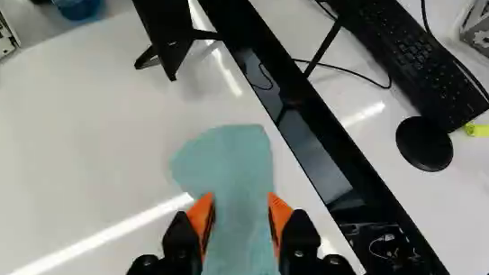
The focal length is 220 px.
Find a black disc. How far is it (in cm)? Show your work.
Location: (424, 144)
Edge pixels: (398, 128), (449, 162)
Size in pixels = sqrt((449 - 398)^2 + (162 - 128)^2) = 61 px
Real size: about 8.9 cm
Distance from the camera = focal length * real size / size in pixels = 220 * 8.9 / 61 = 32.1 cm
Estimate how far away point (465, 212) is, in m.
0.300
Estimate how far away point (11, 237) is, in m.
0.272
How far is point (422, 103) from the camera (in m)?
0.324
